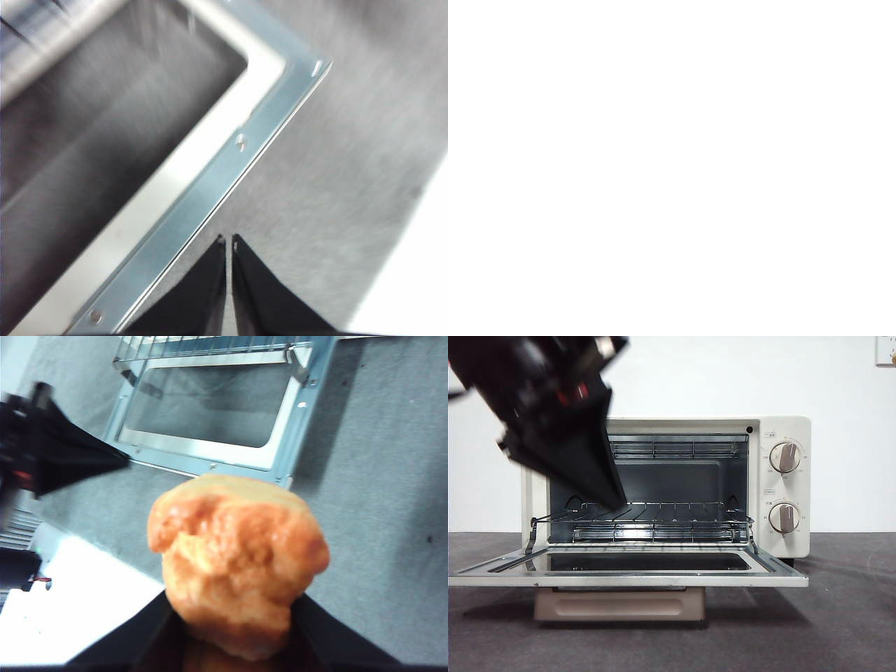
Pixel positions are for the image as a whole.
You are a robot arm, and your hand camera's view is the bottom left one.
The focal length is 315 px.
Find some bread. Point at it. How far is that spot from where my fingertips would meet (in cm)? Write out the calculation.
Where the fingertips would meet: pixel (232, 578), depth ≈ 12.3 cm
Bread: pixel (235, 560), depth ≈ 7.6 cm
Forward = object depth - fingertip depth = 7.6 - 12.3 = -4.7 cm
Right of the fingertips ≈ 0.0 cm
Down from the fingertips ≈ -1.6 cm
Straight-line distance = sqrt(forward^2 + right^2 + down^2) = sqrt((-4.7)^2 + 0.0^2 + (-1.6)^2) = 5.0 cm
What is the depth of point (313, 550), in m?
0.080
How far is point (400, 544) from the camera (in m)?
0.248
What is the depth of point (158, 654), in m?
0.079
